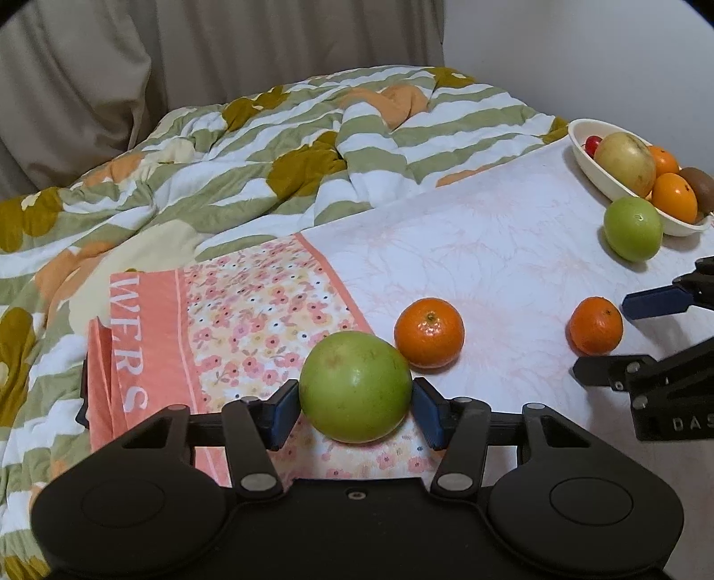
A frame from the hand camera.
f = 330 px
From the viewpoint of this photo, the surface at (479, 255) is 22.0 centimeters away.
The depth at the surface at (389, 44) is 107.5 centimeters.
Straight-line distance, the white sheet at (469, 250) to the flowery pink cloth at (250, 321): 15.6 centimeters.
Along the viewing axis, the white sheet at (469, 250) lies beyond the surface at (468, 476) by 15.9 centimeters.
